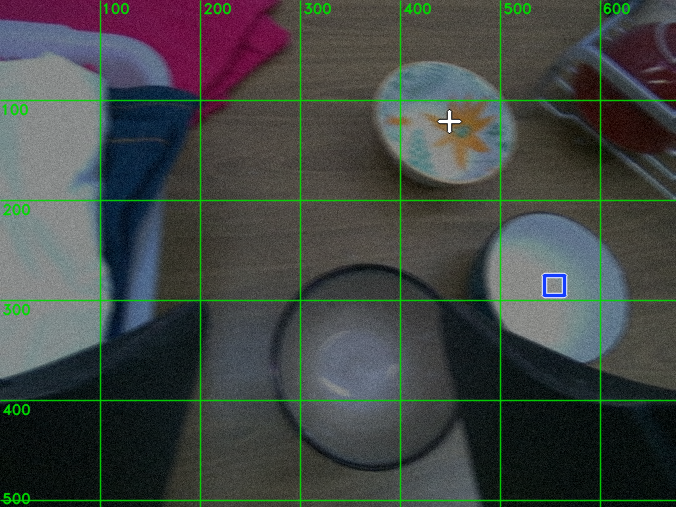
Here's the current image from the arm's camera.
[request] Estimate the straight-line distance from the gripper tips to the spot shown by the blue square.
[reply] 257mm.
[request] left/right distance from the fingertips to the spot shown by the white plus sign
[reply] Right by 107mm.
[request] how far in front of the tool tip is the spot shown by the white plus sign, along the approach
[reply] 261mm.
